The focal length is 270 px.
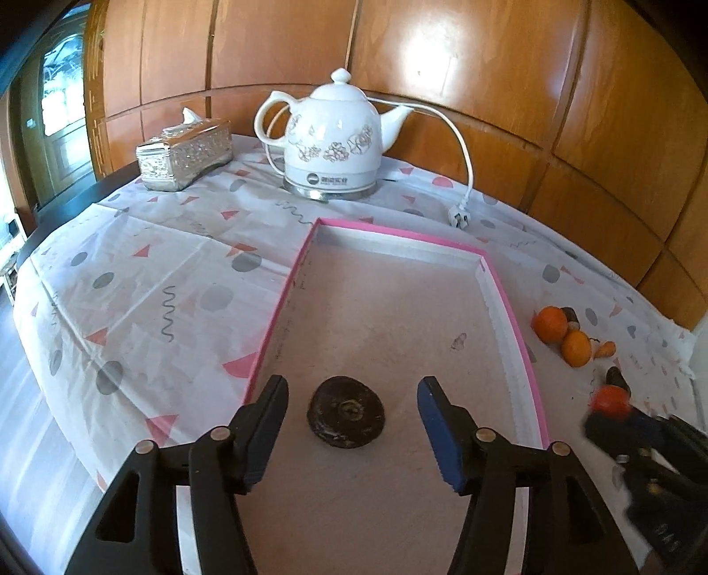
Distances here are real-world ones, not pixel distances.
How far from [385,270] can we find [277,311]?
0.12 metres

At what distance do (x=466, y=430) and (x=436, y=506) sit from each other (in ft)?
0.30

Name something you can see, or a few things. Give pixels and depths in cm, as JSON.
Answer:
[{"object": "dark round flat fruit", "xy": [345, 412], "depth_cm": 14.0}, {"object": "pink-rimmed tray", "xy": [442, 309], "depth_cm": 23.7}, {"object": "silver tissue box", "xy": [186, 153], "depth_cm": 34.2}, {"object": "white teapot-style kettle", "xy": [334, 142], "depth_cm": 30.4}]

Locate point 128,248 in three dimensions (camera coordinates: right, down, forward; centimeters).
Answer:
(-28.0, -7.5, 25.1)

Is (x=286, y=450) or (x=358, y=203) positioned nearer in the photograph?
(x=286, y=450)

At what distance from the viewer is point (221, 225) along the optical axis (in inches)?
11.63

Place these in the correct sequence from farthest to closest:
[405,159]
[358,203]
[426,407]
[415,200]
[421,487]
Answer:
1. [405,159]
2. [415,200]
3. [358,203]
4. [421,487]
5. [426,407]

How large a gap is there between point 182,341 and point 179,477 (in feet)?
0.48

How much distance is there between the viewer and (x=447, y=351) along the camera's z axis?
0.20 metres

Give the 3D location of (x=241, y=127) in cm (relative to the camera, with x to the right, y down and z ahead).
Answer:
(-25.9, -42.8, 50.3)

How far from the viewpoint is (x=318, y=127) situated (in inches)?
11.62

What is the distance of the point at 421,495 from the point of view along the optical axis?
12.9 cm

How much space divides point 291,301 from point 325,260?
0.07m

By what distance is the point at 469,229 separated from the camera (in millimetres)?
368

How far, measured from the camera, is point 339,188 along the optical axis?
1.172 ft

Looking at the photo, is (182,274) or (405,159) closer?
(182,274)

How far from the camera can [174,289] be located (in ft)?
0.71

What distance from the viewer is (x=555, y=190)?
1.192 ft
